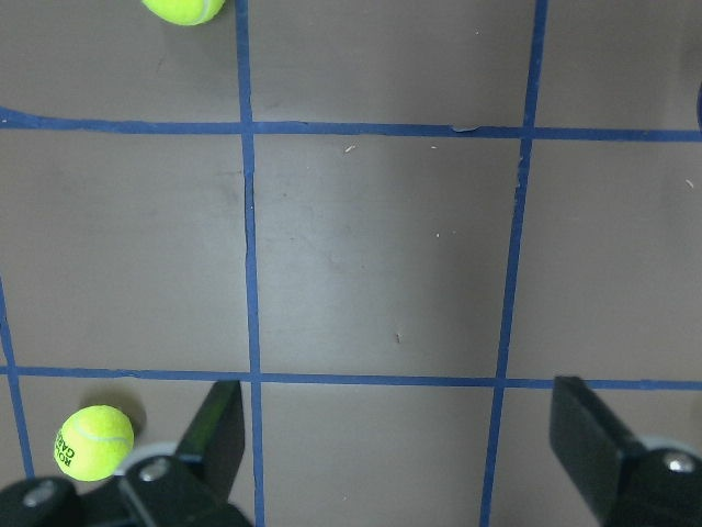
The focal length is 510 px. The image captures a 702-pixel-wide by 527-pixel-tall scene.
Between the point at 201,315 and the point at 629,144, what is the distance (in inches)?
16.19

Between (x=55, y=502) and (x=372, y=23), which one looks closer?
(x=55, y=502)

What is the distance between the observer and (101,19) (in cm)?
41.3

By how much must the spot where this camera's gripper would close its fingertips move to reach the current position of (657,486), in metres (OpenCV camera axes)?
(0.042, 0.001, -0.068)

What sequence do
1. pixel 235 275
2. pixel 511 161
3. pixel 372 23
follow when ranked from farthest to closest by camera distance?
pixel 235 275 > pixel 511 161 > pixel 372 23

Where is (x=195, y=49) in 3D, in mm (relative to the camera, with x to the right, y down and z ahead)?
(-134, -173, 419)

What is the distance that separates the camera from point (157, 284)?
47.6cm

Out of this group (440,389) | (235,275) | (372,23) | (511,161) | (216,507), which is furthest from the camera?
(440,389)

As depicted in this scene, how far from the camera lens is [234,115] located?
1.421 feet

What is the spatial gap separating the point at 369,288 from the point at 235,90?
0.679 feet

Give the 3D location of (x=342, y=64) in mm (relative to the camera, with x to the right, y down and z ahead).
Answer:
(-14, -162, 421)

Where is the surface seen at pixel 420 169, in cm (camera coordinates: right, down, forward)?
(5.3, -8.0, 44.5)

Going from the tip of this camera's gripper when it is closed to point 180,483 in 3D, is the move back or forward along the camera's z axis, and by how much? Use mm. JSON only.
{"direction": "back", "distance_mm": 65}

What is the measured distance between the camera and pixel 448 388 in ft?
1.654

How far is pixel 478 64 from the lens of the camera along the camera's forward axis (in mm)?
421

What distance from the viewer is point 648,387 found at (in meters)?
0.502

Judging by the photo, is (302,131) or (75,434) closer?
(302,131)

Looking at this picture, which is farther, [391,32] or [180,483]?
[391,32]

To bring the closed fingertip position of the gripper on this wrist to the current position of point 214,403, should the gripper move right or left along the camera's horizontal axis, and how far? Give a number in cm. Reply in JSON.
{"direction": "left", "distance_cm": 4.8}

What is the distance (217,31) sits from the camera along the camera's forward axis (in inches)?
16.33

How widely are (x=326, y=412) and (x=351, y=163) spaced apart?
247 mm

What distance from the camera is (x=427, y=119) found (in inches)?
17.05

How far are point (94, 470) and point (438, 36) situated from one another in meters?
0.487

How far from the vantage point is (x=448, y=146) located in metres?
0.439

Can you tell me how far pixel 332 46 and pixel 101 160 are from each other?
0.222 meters

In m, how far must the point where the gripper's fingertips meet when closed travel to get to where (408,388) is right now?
0.358

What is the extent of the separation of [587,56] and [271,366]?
1.282ft
